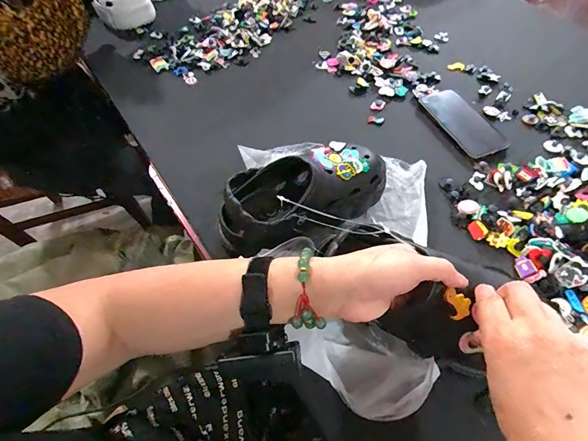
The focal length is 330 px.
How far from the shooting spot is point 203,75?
676mm

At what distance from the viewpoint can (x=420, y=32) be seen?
0.72 metres

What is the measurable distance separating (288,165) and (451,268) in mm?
227

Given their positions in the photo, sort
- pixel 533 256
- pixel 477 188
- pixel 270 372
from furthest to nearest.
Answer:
pixel 270 372 → pixel 477 188 → pixel 533 256

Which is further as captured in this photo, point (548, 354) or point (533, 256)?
point (533, 256)

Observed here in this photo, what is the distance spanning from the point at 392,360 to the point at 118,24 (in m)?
0.87

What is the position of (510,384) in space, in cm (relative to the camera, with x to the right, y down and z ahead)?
(14.6, 11.1, 22.6)

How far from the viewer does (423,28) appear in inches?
28.61

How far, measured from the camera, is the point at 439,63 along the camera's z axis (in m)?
0.69

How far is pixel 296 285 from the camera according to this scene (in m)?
0.29

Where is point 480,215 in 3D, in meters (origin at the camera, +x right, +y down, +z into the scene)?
(0.262, -0.006, 0.469)

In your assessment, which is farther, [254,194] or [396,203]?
[396,203]

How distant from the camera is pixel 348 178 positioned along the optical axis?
42.6cm

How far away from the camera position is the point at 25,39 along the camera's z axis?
25.18 inches

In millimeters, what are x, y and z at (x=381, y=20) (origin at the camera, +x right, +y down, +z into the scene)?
(197, -451, 755)

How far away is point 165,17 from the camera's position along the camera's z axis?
90.1 cm

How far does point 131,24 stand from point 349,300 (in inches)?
32.31

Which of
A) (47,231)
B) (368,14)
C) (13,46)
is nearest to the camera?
(13,46)

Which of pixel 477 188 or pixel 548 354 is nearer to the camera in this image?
pixel 548 354

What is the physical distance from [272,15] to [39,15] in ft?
1.50

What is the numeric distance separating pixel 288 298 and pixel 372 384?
0.490ft

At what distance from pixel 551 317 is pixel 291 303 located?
0.20 m

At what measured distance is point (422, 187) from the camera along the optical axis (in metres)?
0.49
